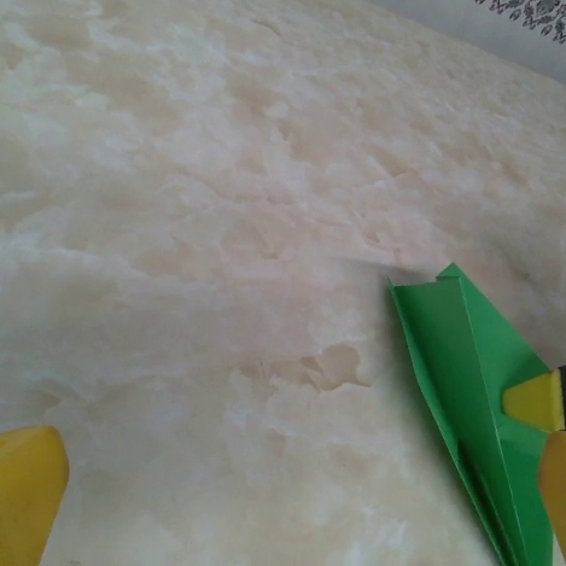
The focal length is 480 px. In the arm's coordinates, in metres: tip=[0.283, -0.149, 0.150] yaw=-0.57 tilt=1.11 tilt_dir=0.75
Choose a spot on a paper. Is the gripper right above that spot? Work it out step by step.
Paper: at (464, 386)
Where the gripper would land: (150, 526)
Offset right in the image: about 0.146 m
Offset up in the image: about 0.072 m
Image right, in the arm's axes = (cos(yaw), sin(yaw)) = (cos(-0.57), sin(-0.57)) = (0.842, -0.540)
Image up, in the arm's axes = (-sin(yaw), cos(yaw)) = (0.540, 0.842)
Move = offset right * image right + offset up * image up = 0.146 * (0.842, -0.540) + 0.072 * (0.540, 0.842) = (0.162, -0.018) m
New position = tip + move = (0.283, -0.149) + (0.162, -0.018) = (0.445, -0.167) m
Length of the move = sqrt(0.162^2 + (-0.018)^2) = 0.163 m
Lined up (within 0.02 m)? 0.163 >= 0.02, so no
